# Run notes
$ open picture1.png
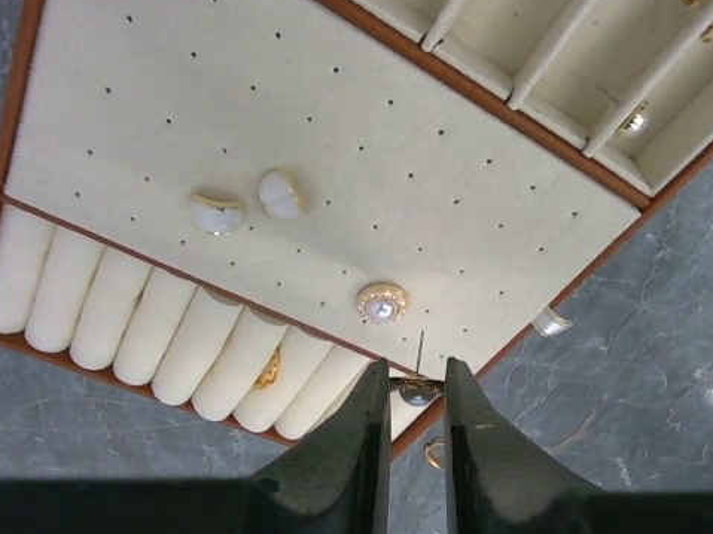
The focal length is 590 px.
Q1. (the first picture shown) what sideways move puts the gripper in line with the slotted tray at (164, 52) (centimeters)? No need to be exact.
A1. left: 6

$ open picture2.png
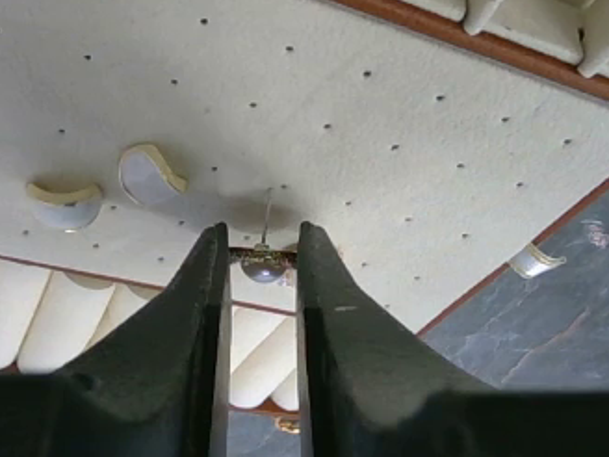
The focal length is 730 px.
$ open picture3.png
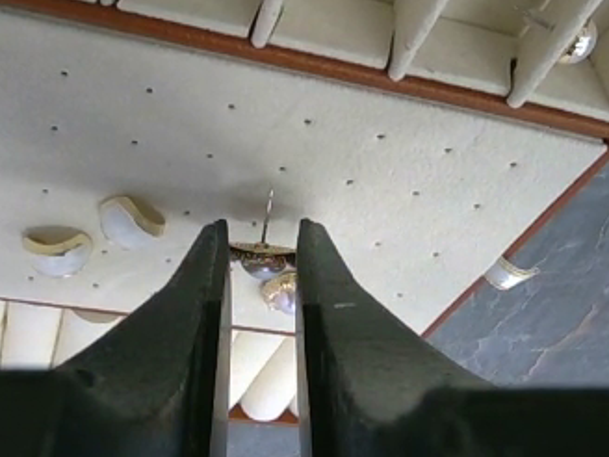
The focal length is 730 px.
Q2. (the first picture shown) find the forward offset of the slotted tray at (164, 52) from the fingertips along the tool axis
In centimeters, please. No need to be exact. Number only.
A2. 5

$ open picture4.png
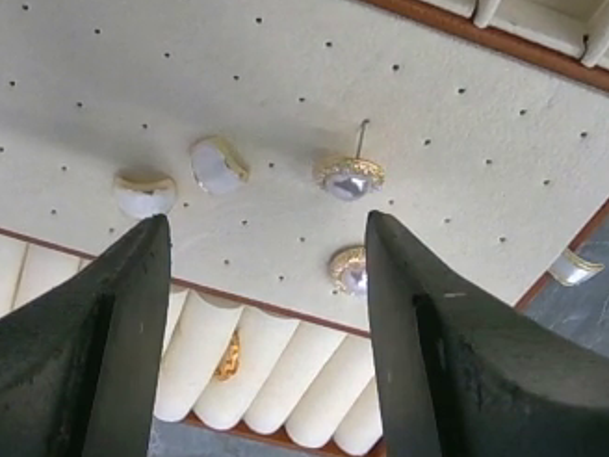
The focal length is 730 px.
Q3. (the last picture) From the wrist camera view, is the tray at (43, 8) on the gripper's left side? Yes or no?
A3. yes

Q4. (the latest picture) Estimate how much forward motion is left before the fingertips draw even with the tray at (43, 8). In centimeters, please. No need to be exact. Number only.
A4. 3

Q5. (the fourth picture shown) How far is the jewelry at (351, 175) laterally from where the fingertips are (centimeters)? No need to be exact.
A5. right: 2

